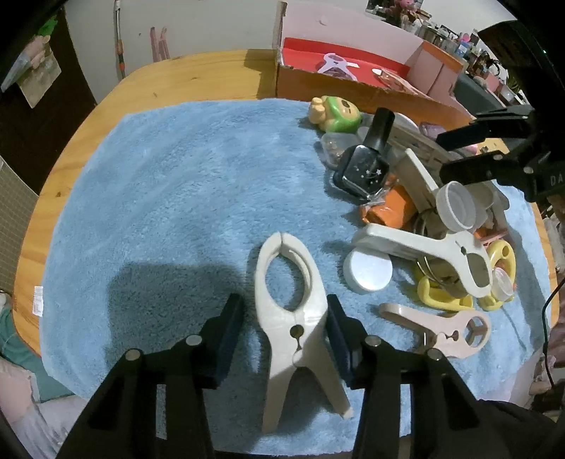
In camera coordinates, the point at x=412, y=188 has a depth of 13 cm.
From the lens, the point at x=140, y=347 is about 11 cm away.
Between the point at x=423, y=283 and the point at x=304, y=171, the nearer to the camera turns out to be the point at x=423, y=283.
